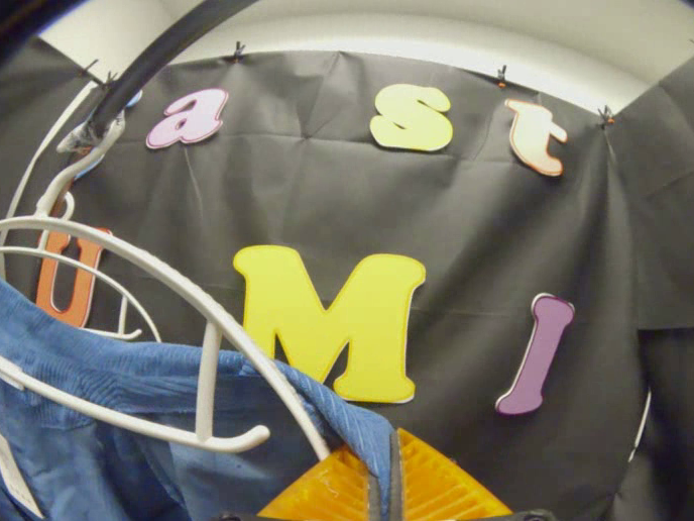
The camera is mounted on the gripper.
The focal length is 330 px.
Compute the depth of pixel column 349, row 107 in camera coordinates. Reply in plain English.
Roughly 70.0 centimeters from the viewpoint.
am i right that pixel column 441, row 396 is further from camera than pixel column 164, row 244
no
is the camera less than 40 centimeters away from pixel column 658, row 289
no
